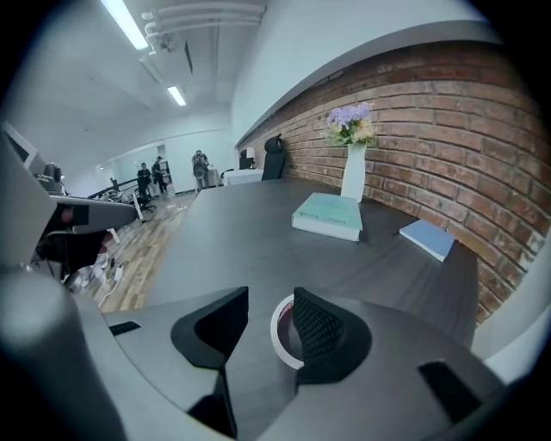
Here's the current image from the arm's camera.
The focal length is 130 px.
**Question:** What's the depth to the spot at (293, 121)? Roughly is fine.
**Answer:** It's 93 centimeters away.

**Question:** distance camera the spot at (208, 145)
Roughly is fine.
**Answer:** The depth is 363 centimeters.

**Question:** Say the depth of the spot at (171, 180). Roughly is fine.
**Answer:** Its depth is about 372 centimeters.

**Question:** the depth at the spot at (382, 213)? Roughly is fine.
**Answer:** About 38 centimeters.

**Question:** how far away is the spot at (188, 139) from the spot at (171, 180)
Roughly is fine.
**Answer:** That's roughly 153 centimeters.

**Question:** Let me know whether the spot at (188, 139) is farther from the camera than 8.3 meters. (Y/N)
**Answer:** N

